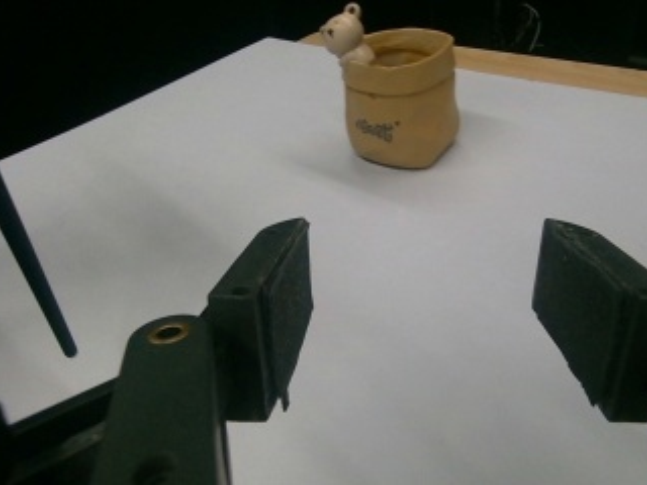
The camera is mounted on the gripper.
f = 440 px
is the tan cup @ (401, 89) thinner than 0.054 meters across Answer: no
